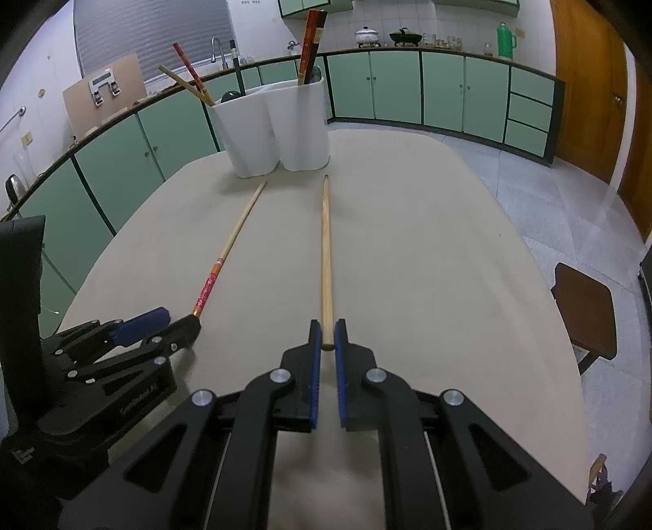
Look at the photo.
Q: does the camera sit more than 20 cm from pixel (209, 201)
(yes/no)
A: yes
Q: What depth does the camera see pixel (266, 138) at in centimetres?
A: about 29.6 cm
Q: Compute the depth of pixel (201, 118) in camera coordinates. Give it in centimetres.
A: about 122.5 cm
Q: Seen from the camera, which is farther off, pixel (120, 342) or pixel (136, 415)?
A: pixel (120, 342)
